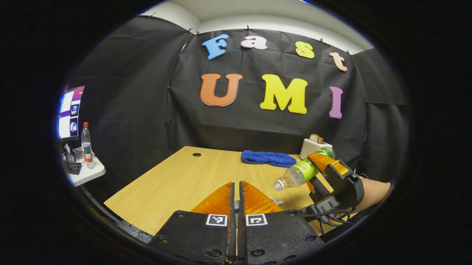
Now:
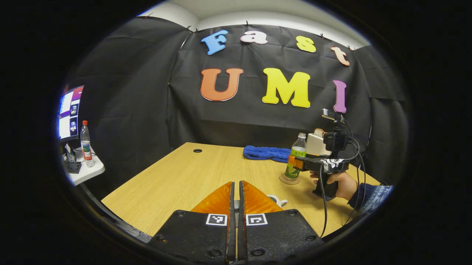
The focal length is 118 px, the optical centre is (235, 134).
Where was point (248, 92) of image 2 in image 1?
[246, 98]
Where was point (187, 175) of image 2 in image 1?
[188, 179]
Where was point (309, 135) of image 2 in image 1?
[305, 140]
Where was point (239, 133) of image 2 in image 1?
[237, 137]
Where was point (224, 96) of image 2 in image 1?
[223, 101]
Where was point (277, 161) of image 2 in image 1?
[273, 165]
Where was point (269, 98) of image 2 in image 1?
[267, 104]
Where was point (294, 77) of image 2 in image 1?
[292, 83]
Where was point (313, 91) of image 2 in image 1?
[310, 97]
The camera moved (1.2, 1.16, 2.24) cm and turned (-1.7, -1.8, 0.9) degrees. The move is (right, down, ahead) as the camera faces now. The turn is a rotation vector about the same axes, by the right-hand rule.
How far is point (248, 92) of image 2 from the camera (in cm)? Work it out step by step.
Same point in image 1: (246, 98)
Lens distortion: too large to triangulate
Depth by eye: about 73.4 cm
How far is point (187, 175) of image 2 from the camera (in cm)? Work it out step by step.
Same point in image 1: (188, 179)
Lens distortion: too large to triangulate
Depth by eye: about 38.7 cm
